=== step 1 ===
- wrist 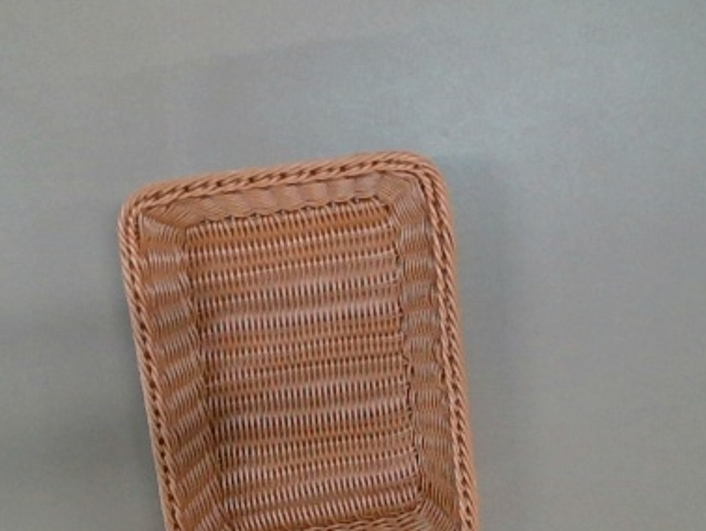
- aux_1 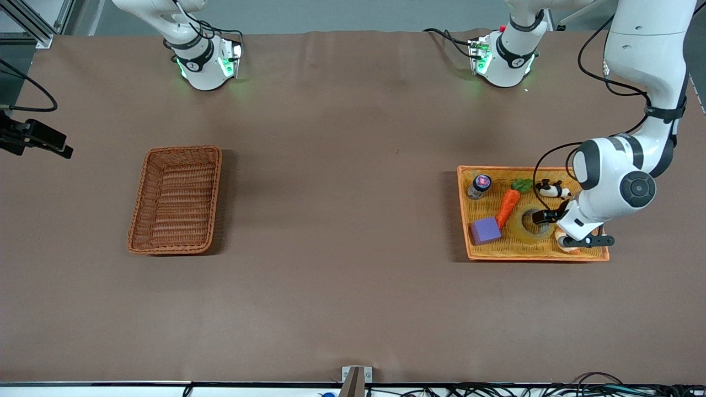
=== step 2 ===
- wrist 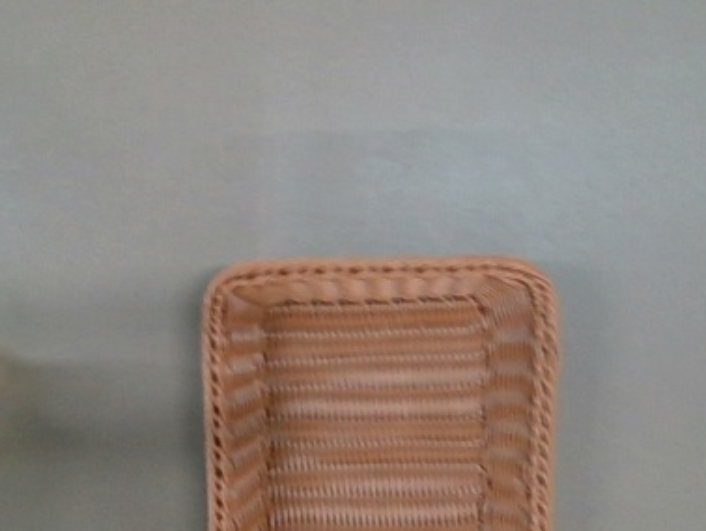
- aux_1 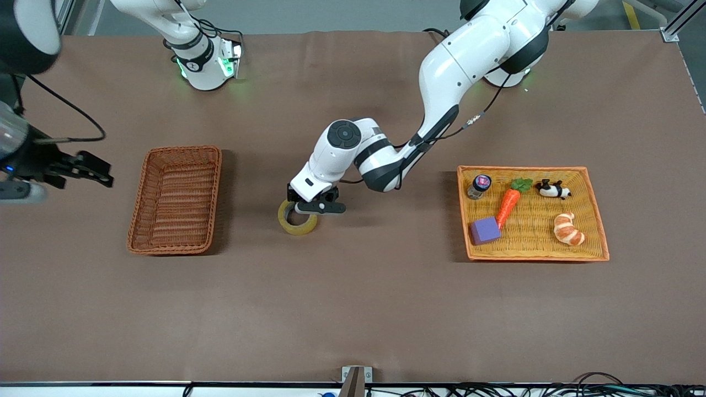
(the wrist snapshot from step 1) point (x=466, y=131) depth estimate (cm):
59
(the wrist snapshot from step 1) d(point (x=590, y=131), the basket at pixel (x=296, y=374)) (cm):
31
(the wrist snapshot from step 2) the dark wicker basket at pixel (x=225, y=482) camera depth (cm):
50
